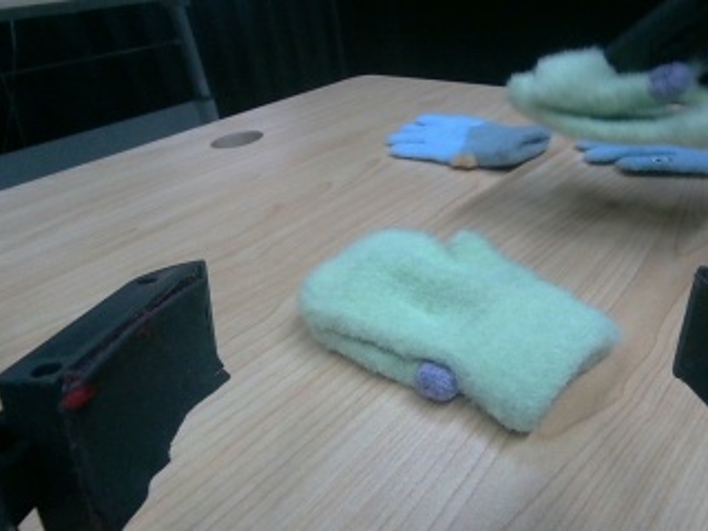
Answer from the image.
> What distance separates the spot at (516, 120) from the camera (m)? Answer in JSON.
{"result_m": 0.406}
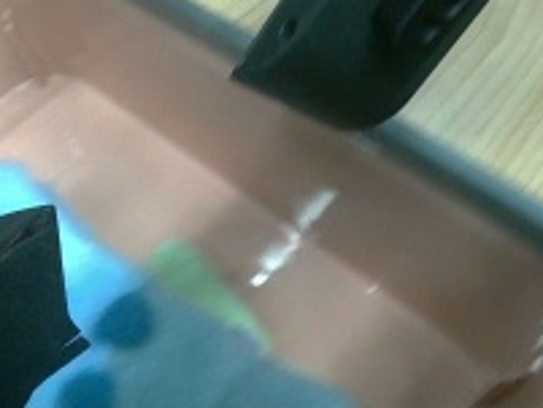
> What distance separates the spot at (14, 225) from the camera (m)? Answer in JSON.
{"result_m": 0.077}
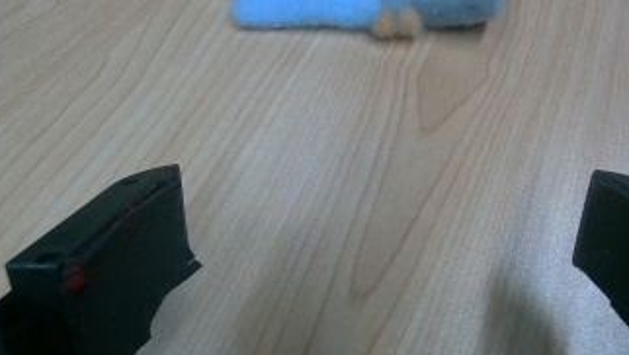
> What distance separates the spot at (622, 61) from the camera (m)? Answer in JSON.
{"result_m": 0.140}
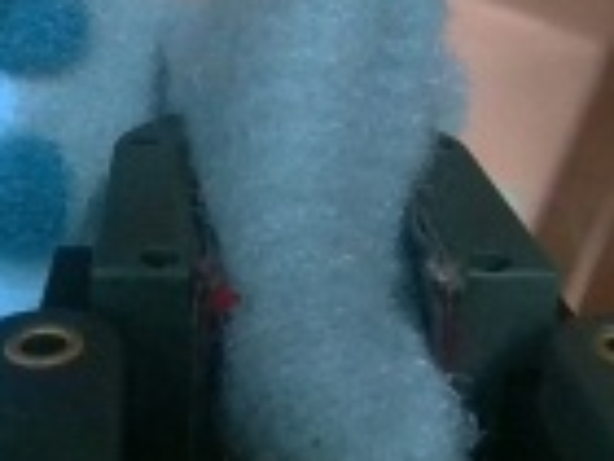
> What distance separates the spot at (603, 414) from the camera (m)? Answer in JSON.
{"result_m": 0.066}
